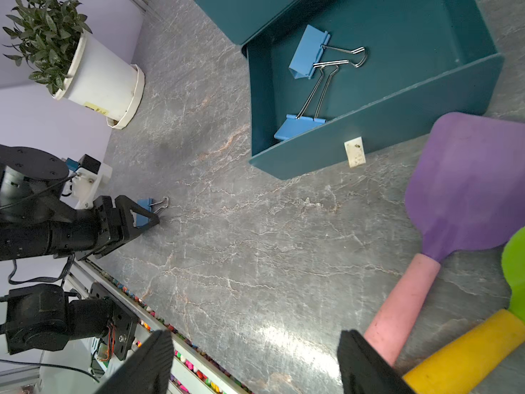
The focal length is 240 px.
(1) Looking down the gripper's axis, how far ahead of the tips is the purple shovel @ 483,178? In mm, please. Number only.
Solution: 99
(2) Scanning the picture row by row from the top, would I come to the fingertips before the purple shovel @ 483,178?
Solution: no
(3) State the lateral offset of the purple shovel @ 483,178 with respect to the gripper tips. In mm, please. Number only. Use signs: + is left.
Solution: -161
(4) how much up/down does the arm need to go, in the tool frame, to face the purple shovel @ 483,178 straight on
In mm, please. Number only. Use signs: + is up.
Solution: 30
